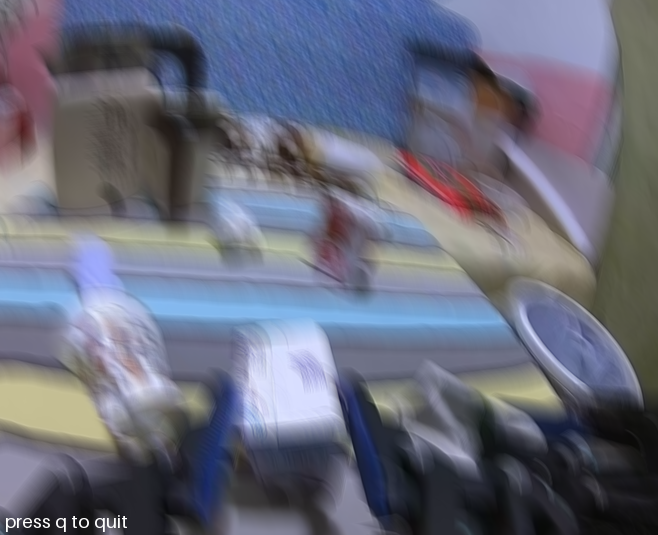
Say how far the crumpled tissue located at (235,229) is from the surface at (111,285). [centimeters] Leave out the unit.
13.6

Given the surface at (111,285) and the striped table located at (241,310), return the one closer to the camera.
surface at (111,285)

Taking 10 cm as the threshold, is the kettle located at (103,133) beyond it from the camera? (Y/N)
Y

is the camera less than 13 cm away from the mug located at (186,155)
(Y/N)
N

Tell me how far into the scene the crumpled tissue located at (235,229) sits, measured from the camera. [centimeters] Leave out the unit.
31.0

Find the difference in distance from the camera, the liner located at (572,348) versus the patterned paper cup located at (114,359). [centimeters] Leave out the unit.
30.4

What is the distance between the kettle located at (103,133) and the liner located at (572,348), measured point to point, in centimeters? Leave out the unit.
70.9

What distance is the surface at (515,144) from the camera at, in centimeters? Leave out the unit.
133.0

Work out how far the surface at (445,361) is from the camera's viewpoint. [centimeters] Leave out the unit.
26.7

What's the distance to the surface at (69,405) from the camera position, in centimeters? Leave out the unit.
14.0

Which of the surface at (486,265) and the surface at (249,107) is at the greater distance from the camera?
surface at (249,107)

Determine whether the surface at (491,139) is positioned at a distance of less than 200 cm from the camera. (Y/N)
Y

